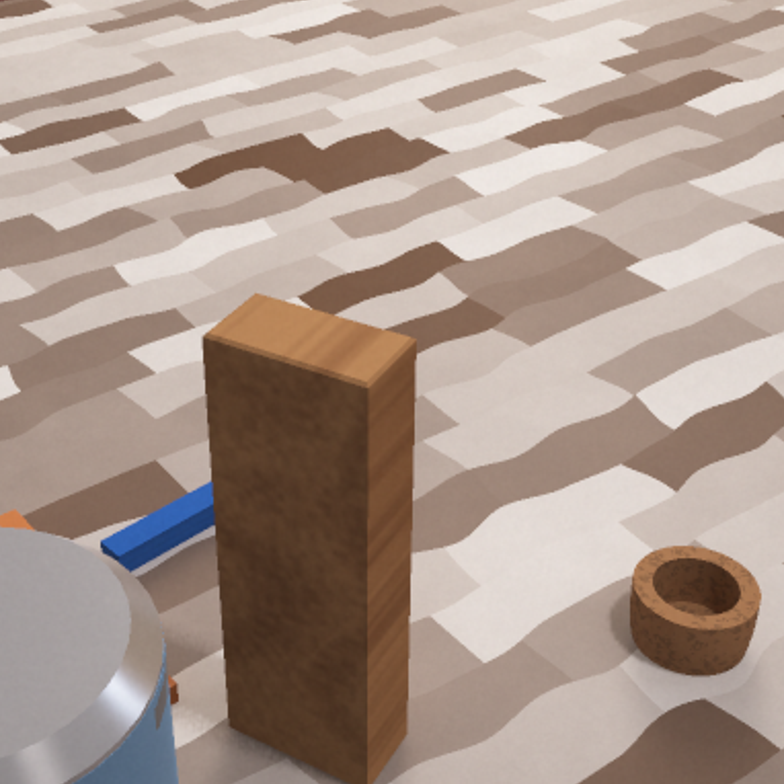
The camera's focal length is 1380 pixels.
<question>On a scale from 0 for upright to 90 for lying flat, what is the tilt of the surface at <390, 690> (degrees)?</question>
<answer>0</answer>
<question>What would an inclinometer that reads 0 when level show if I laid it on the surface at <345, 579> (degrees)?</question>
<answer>90</answer>
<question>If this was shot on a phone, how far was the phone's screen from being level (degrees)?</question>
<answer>56</answer>
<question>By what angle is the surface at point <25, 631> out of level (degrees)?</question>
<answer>0</answer>
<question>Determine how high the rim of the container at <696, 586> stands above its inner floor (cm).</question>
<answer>1.5</answer>
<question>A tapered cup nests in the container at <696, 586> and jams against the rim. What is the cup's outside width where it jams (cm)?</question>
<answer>2.2</answer>
